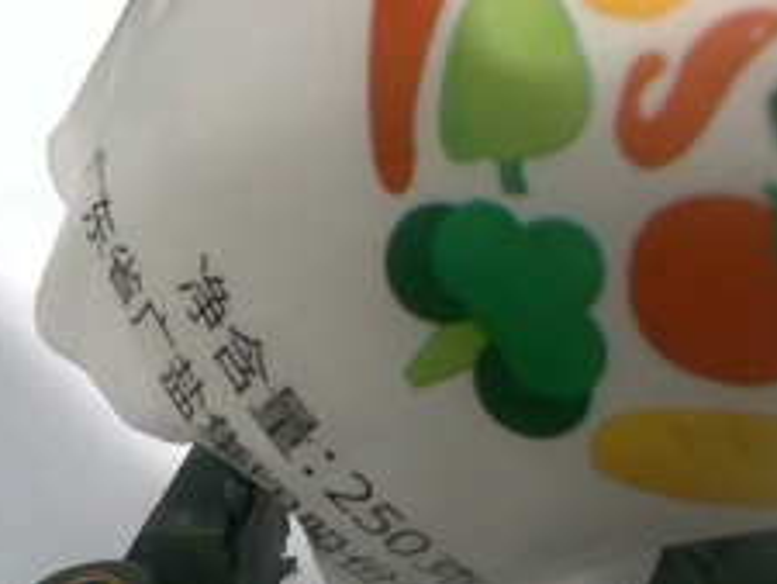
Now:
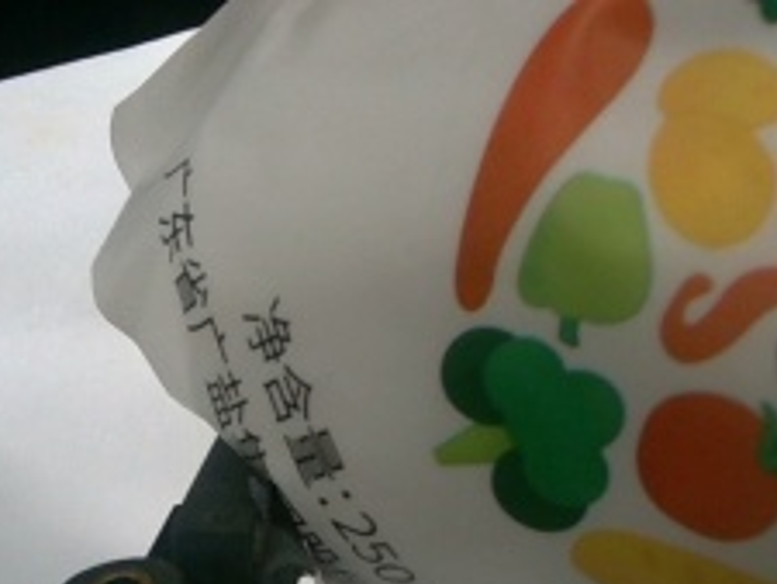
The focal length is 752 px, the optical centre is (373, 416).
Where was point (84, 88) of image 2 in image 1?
out of view
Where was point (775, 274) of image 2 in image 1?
moved
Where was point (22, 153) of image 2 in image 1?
out of view
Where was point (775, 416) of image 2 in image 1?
moved
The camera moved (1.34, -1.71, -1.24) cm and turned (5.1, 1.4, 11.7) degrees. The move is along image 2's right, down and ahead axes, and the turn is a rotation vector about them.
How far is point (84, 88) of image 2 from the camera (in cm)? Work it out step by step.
Same point in image 1: out of view, so can't triangulate
Estimated depth ≈ 41.5 cm
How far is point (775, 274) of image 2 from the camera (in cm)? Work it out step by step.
Same point in image 1: it moved, so can't triangulate
Estimated depth ≈ 5.2 cm
